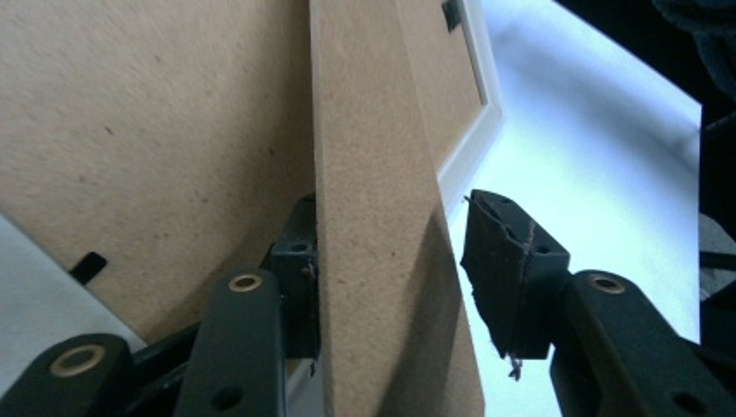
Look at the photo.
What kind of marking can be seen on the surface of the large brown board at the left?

It has small dark flecks scattered over it.

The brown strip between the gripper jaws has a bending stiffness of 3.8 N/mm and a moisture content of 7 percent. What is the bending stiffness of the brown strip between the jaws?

The brown strip has a bending stiffness of 3.8 N/mm.

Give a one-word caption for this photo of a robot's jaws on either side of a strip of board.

Gripping

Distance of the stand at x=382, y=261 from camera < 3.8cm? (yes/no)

No.

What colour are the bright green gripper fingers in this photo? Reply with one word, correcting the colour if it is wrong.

Black

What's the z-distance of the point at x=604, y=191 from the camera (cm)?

Estimated at 26.8cm.

